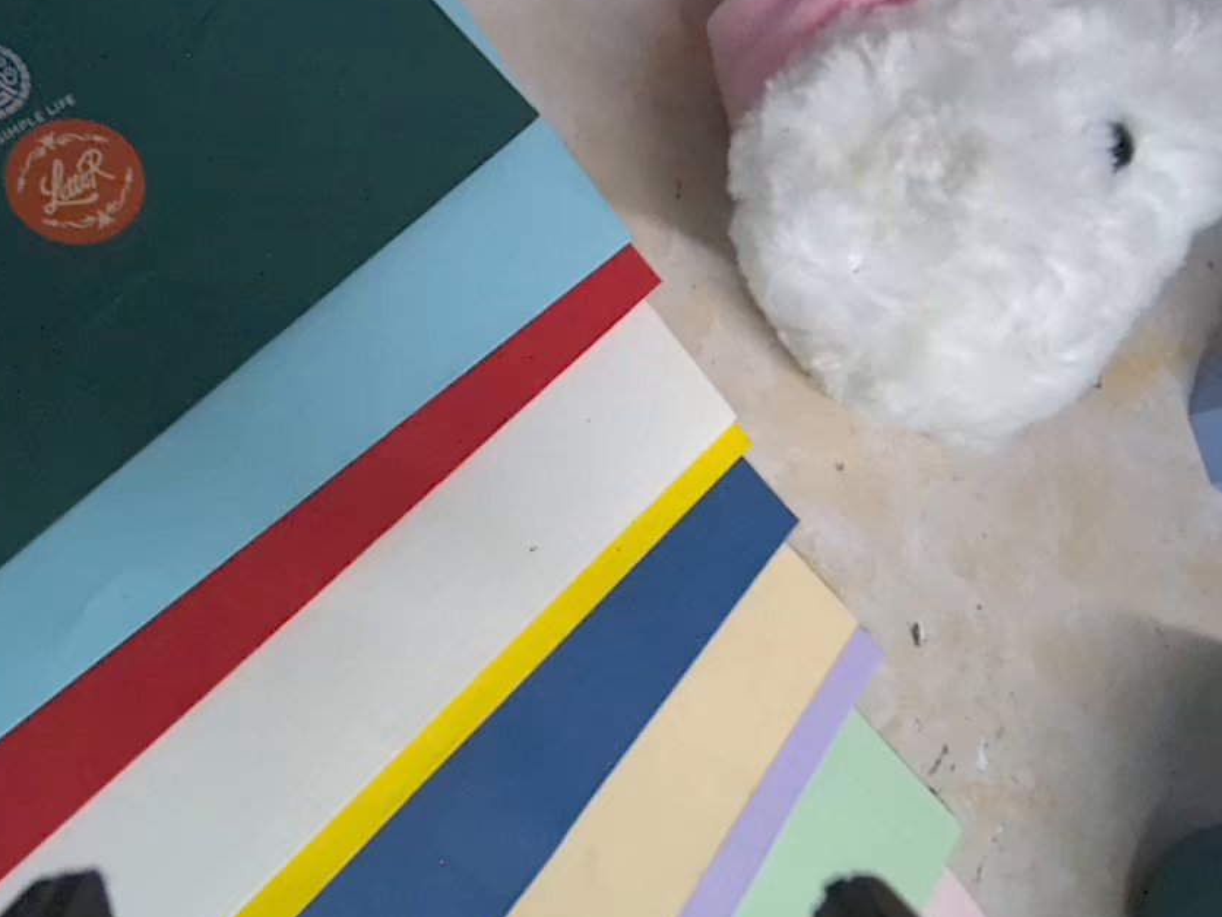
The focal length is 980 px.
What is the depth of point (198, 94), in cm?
25.4
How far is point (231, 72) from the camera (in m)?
0.26
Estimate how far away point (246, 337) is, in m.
0.24
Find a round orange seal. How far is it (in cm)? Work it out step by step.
Pixel: (75, 182)
Opposite edges: (75, 120), (75, 244)
Apparent size = 244 - 120 = 124 px
Physical size ≈ 3.0 cm
Depth = focal length · physical size / apparent size = 980 · 3.0 / 124 = 23.7 cm
